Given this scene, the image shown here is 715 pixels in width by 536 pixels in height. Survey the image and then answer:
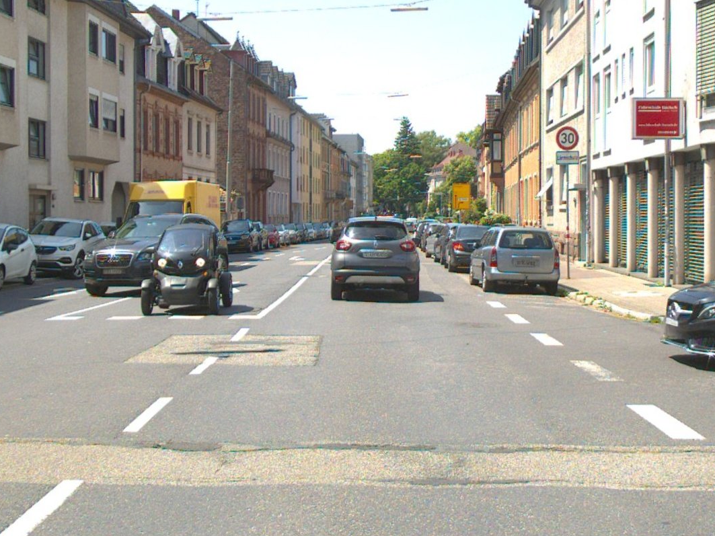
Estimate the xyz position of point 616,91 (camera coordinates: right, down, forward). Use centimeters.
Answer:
(702, -455, 2910)

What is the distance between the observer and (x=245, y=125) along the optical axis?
7937 cm

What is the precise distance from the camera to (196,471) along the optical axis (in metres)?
6.86

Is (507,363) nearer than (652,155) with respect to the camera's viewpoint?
Yes

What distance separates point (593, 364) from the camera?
1205cm

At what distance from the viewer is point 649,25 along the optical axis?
25.0m

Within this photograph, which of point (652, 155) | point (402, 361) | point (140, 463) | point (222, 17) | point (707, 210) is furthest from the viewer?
point (222, 17)

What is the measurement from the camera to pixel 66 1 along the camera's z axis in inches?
1634

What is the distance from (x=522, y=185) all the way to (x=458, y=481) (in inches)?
1938

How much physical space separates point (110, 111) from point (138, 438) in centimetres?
3953

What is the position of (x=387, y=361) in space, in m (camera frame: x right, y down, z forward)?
(0.33, 0.99, 12.13)

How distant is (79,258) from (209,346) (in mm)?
18160

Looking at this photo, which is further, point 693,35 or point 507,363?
point 693,35

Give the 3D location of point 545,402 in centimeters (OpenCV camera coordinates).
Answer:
(162, 110, 934)

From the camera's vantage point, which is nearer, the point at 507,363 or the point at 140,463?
the point at 140,463

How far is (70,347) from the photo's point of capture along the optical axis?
13.4 meters

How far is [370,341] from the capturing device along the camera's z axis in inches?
552

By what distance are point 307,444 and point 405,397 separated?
2155 millimetres

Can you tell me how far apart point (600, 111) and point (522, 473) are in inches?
1013

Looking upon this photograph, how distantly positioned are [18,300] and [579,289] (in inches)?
468

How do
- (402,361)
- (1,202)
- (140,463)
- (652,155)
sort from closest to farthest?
(140,463) < (402,361) < (652,155) < (1,202)

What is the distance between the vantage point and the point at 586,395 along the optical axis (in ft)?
32.4

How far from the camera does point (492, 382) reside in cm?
1059
